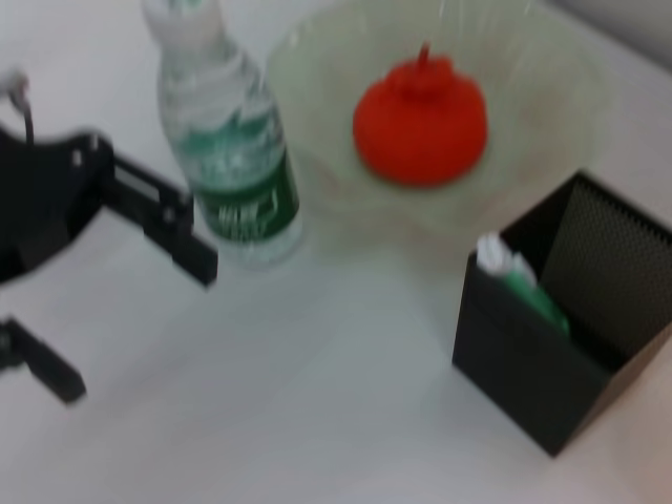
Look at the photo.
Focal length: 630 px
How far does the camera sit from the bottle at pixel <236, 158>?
Around 32.1 cm.

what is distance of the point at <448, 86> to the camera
About 38.8 cm.

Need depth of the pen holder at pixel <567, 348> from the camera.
Roughly 24.0 cm.

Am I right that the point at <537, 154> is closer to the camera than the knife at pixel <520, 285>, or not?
no

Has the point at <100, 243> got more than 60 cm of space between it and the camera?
no

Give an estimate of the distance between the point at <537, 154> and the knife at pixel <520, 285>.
About 17.8 cm.

